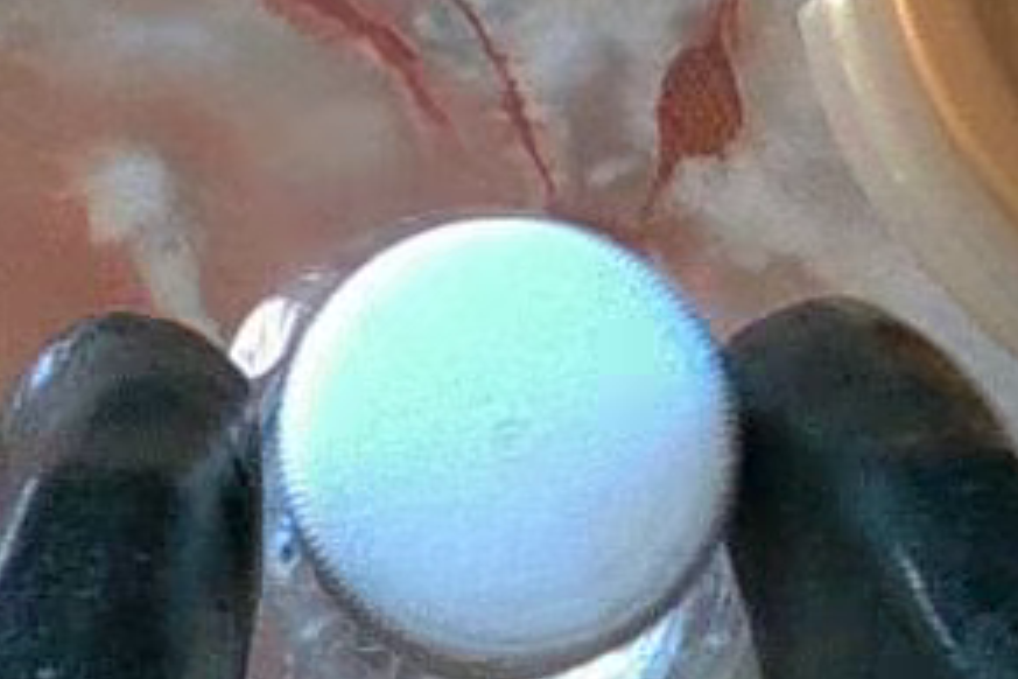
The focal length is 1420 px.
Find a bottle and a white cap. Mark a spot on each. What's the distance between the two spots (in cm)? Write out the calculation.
Bottle: at (502, 617), depth: about 8.5 cm
White cap: at (502, 425), depth: about 8.8 cm
Offset across the image: about 1.1 cm
Depth offset = 8.8 - 8.5 = 0.3 cm
Distance = sqrt(offset across the image^2 + depth offset^2) = sqrt(1.1^2 + 0.3^2) = 1.1 cm
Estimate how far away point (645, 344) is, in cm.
9.1
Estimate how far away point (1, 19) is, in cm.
23.4
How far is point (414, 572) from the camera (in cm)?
8.5
